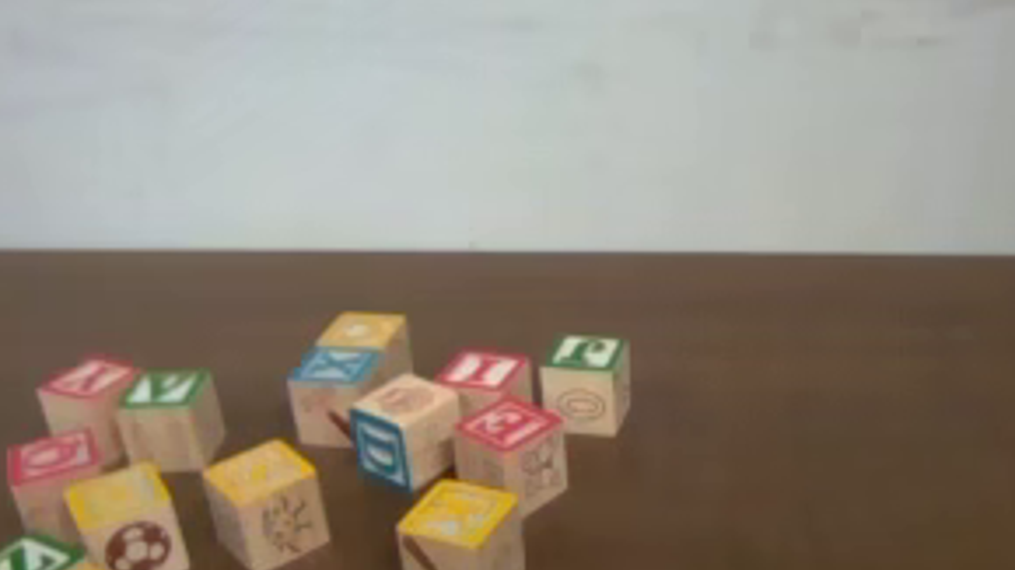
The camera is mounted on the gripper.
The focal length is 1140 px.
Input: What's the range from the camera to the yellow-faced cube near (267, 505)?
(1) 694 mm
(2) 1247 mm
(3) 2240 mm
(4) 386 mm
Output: 4
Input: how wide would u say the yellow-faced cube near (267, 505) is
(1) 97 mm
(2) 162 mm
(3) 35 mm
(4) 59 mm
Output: 3
